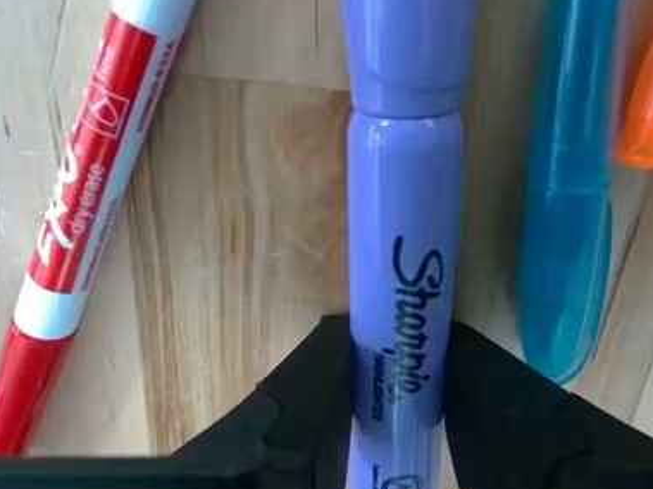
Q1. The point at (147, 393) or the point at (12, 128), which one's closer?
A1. the point at (12, 128)

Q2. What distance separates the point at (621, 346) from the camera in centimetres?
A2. 10 centimeters

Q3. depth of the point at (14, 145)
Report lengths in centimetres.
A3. 9 centimeters

